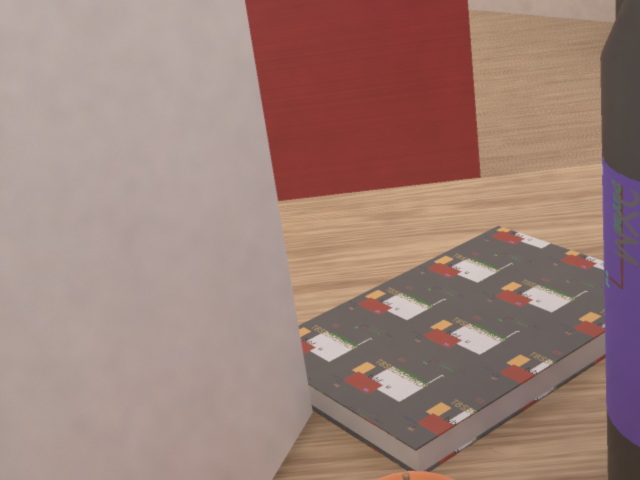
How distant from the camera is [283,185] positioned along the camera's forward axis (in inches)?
77.89

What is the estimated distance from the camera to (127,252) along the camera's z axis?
1.113ft

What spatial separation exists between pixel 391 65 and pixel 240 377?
1.51 meters

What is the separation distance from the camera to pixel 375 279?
0.63m

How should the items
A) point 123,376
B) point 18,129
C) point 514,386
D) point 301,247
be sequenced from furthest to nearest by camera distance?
point 301,247 → point 514,386 → point 123,376 → point 18,129

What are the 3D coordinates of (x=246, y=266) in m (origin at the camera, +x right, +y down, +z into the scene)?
(-0.031, 0.011, 0.426)

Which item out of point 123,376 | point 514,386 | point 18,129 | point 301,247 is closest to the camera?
point 18,129

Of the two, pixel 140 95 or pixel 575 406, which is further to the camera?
pixel 575 406

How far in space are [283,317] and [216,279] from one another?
0.232 ft

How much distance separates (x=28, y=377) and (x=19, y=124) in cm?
7.3

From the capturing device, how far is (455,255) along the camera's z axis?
1.990 ft

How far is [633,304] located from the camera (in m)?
0.36

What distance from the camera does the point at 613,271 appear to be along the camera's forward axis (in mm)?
370

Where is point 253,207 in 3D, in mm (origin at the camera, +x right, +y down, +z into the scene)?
(-28, -14, 430)

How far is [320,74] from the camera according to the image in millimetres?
1882

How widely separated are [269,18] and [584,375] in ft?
4.71

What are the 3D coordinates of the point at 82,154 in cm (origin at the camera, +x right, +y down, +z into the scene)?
(-7.4, -2.7, 31.4)

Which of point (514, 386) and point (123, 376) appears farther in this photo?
point (514, 386)

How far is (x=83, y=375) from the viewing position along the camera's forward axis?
0.32 meters

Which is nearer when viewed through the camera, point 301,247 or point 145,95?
point 145,95

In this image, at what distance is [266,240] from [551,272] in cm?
20.1

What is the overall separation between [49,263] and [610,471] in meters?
0.25

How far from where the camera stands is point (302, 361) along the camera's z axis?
48.7 cm
